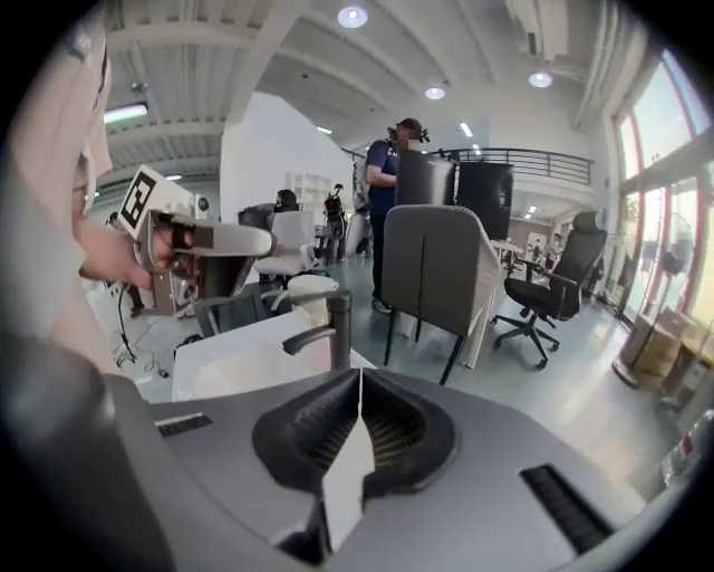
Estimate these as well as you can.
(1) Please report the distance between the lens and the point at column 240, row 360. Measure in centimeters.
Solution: 34 cm.
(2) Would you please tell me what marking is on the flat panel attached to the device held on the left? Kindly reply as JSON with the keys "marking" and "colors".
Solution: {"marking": "square fiducial-style marker", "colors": ["black", "white"]}
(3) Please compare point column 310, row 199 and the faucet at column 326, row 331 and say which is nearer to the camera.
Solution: The faucet at column 326, row 331.
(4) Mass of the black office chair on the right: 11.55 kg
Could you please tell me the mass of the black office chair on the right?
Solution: 11.55 kg
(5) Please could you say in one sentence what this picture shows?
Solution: It shows a fisheye view from a gripper in a large, open workspace with chairs, people and a dark faucet in front.
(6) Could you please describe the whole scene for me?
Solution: This is a wide, fisheye view of a bright indoor workspace with a high ceiling, several chairs and tall windows on the right. A person in a dark top and cap stands near the middle, and on the left another person's hand holds a device. Dark gripper parts fill the bottom of the view, with a dark faucet just beyond them.
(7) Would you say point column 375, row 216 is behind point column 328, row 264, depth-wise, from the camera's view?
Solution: No.
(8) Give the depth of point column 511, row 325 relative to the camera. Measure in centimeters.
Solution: 127 cm.
